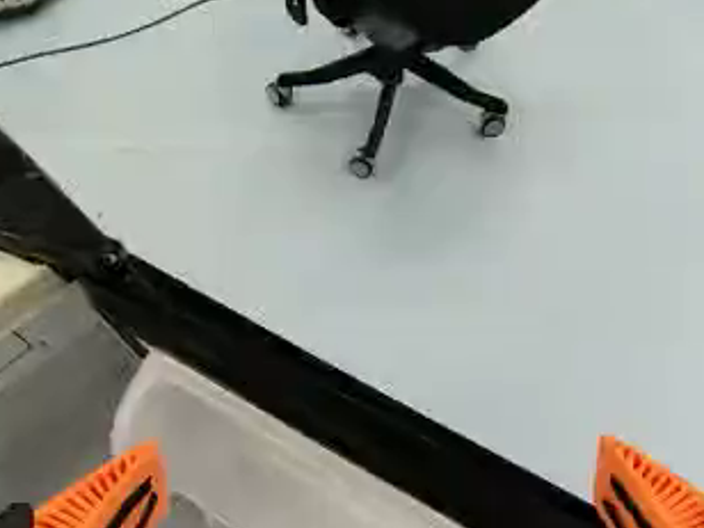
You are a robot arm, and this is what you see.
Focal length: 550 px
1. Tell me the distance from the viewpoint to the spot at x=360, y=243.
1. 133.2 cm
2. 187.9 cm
1.
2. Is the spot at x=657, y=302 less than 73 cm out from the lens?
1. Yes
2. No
2.
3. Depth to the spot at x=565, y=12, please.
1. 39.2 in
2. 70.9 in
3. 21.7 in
2.
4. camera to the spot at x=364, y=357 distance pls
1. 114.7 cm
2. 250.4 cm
1.
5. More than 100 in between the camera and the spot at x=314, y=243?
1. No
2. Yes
1.
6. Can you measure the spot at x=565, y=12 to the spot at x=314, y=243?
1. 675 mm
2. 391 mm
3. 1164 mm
3.
